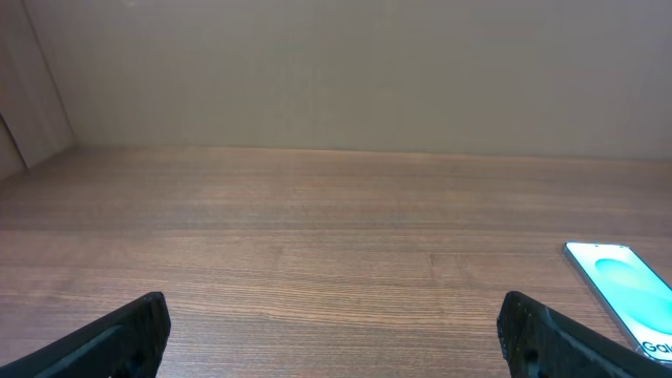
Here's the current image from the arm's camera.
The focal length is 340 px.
Say whether the phone at (633, 292) is less than 500 millimeters from the pincer tips.
Answer: Yes.
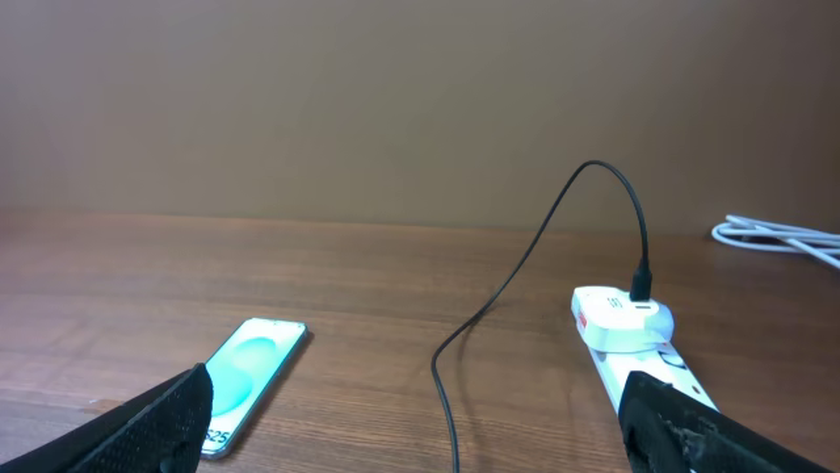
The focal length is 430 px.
Say whether the phone at (246, 363) is less than 600 millimeters from the pincer tips.
Answer: Yes.
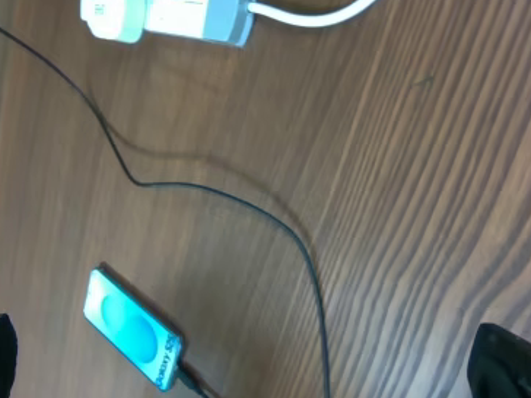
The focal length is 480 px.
Say whether the phone at (124, 317) is less than 1000 millimeters from the pincer tips.
Answer: Yes.
